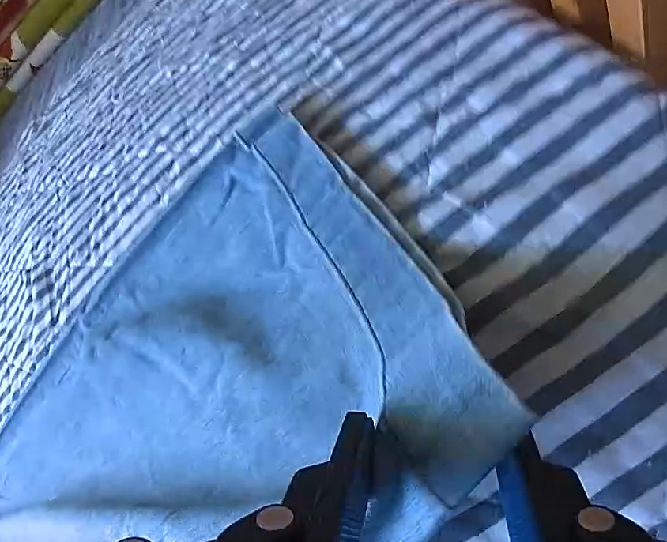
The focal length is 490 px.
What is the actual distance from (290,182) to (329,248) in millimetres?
52

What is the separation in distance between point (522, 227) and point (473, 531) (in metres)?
0.121

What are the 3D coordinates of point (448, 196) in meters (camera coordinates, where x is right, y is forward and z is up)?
(0.051, 0.216, 0.034)

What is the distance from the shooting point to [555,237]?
0.180 m

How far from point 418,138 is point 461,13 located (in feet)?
0.345

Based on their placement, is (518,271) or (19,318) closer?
(518,271)

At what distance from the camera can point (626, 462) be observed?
132 mm

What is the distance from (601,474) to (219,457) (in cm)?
16.3

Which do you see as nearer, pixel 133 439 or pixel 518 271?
pixel 518 271

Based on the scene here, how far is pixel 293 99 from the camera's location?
0.316 metres

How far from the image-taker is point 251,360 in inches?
8.69

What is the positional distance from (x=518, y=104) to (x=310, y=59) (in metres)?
0.169

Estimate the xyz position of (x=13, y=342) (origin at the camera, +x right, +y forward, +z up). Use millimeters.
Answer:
(-342, 430, -66)

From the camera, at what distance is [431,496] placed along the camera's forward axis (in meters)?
0.141

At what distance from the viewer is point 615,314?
0.155 meters

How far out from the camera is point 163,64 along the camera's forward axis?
0.483 metres

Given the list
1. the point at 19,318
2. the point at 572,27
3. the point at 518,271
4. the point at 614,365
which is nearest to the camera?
the point at 614,365

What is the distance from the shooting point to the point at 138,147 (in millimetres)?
418

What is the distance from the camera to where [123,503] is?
232 millimetres

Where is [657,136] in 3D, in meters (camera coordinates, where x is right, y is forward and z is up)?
(0.137, 0.172, 0.062)

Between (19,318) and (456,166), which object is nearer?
(456,166)

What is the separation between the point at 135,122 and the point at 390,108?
305 mm

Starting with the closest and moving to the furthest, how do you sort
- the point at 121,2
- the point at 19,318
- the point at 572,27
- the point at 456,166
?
the point at 456,166 → the point at 572,27 → the point at 19,318 → the point at 121,2
